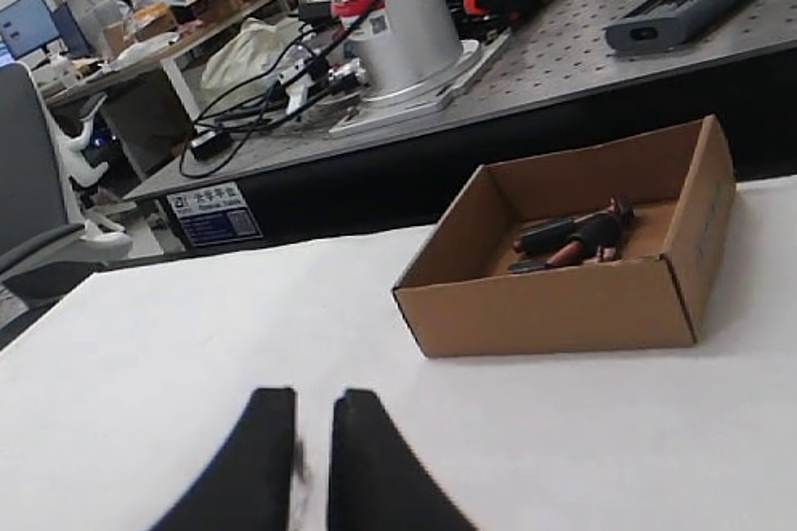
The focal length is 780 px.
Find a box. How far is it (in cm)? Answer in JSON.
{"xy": [544, 313], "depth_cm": 39.8}
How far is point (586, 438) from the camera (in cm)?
35.1
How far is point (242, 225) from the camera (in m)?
0.787
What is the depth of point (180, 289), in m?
0.762
